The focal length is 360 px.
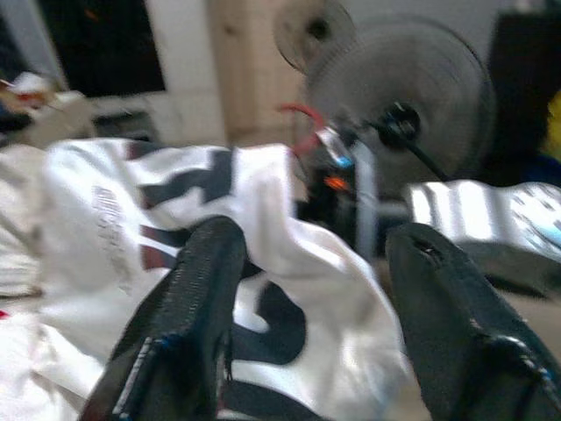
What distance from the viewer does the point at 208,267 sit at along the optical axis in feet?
0.238

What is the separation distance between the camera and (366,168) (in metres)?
0.247

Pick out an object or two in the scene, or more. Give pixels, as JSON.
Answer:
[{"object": "cloth", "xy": [271, 262]}]

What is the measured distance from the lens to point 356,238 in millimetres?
231

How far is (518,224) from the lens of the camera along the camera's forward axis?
0.224m

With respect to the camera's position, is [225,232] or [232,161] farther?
[232,161]

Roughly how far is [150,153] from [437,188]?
0.229m

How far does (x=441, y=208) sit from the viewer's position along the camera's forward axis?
0.230 meters

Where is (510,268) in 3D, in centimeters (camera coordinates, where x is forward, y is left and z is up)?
(23.1, -15.1, -3.6)

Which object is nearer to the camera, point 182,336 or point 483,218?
point 182,336

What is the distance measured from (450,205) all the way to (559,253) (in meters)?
0.069

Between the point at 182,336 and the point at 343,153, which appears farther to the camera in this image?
the point at 343,153

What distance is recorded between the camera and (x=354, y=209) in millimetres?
234

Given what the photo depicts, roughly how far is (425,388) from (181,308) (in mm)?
53

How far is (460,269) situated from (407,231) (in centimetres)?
1.9

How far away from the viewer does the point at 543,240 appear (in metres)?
0.218

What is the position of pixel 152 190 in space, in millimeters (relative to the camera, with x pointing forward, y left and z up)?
(289, 105, 19)

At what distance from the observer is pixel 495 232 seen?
0.217m
